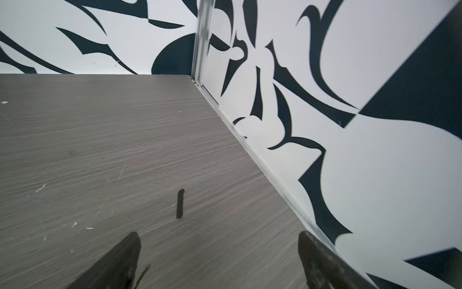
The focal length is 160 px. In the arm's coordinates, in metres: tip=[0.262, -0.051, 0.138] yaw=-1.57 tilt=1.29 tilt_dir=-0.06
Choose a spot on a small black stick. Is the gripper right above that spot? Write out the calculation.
Small black stick: pixel (182, 191)
Where the gripper would land: (205, 282)
Gap right in the image ≈ -0.048 m
Gap up in the image ≈ 0.104 m
Image right, in the arm's axes = (cos(yaw), sin(yaw)) = (cos(-1.57), sin(-1.57)) = (0.001, -1.000)
Image up, in the arm's axes = (-sin(yaw), cos(yaw)) = (1.000, 0.001)
Move = gap right * image right + gap up * image up = -0.048 * (0.001, -1.000) + 0.104 * (1.000, 0.001) = (0.104, 0.048) m
Target = tip + move = (0.262, -0.051) + (0.104, 0.048) = (0.366, -0.003) m
Length of the move = sqrt(0.104^2 + 0.048^2) = 0.115 m
Lined up (within 0.02 m)? 0.115 >= 0.02, so no
